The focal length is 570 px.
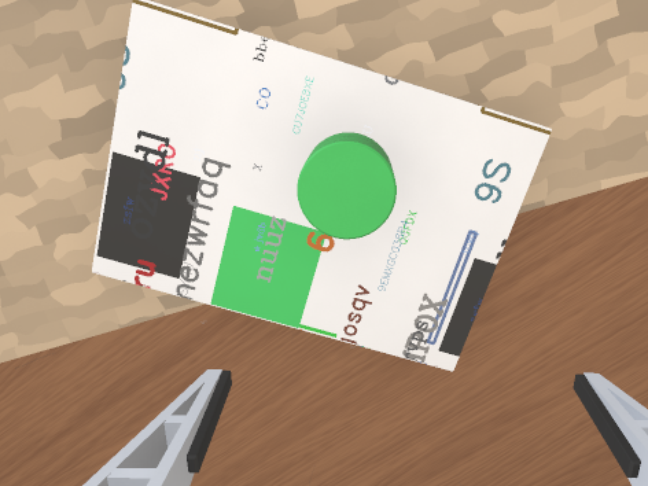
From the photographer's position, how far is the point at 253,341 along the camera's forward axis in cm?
31.0

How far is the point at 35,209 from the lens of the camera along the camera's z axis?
0.967 feet

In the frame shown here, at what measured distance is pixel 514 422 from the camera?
31.5 cm

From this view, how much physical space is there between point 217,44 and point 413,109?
89 millimetres

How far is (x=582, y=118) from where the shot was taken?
26.4 cm

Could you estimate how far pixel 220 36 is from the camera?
9.84 inches

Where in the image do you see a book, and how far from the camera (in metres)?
(242, 161), 0.265 metres

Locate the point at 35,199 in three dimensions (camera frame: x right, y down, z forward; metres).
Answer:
(-0.143, -0.021, 0.293)

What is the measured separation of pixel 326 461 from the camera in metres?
0.331

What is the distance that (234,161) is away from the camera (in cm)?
26.5

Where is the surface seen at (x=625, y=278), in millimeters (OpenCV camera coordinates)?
(155, 18, 286)

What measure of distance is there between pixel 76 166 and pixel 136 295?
0.232 ft

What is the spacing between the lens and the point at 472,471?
327 millimetres

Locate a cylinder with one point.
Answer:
[348,186]
